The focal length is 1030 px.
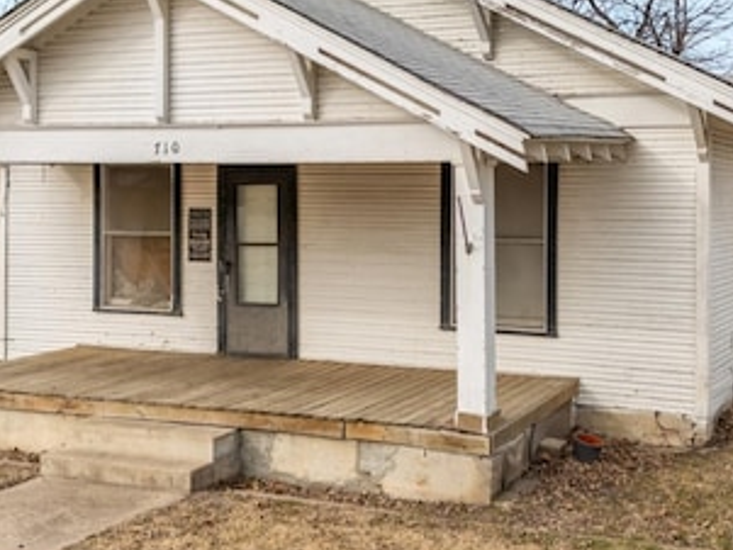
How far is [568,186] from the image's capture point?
878 cm

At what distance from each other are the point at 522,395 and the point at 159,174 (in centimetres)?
456

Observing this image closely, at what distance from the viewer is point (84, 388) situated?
8653mm

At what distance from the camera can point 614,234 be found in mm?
8600

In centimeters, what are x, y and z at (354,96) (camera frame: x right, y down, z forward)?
(-9, -130, 743)

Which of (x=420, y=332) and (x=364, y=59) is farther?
(x=420, y=332)

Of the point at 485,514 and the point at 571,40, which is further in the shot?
the point at 571,40

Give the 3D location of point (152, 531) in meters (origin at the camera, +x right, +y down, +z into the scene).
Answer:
(-1.31, 1.57, 6.46)

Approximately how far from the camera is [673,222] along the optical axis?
8346 mm

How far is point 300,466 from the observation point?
24.9 feet

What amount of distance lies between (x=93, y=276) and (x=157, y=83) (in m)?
3.28

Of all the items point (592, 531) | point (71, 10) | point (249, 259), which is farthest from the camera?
point (249, 259)

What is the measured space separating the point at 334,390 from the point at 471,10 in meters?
3.59

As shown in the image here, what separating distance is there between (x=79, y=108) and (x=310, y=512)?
3.88m

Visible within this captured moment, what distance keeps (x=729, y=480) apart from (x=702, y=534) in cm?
127

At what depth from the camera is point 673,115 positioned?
27.3 ft

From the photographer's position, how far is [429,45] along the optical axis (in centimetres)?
895

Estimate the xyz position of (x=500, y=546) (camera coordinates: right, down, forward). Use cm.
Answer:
(79, 160, 609)

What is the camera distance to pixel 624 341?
8.60m

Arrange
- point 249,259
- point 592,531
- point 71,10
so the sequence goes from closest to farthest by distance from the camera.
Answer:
point 592,531 < point 71,10 < point 249,259

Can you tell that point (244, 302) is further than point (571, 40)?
Yes

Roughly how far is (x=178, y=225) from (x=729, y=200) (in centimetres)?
530

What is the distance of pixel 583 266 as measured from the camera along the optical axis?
8.72 m
